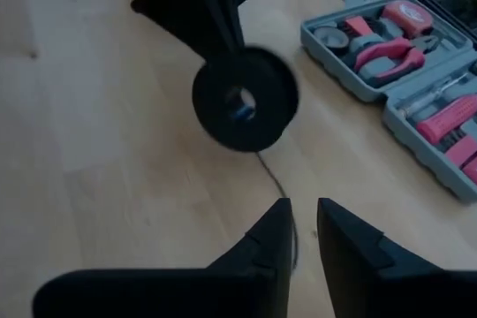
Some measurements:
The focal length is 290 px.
> For a person facing the camera, which one is on their right, the round black spool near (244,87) or the tool kit?
the round black spool
> Suppose the tool kit is pushed on its left side, camera view. Does it slide toward the round black spool?
no
> Towing the tool kit and the round black spool away from the lens together, is the round black spool the trailing one?
yes
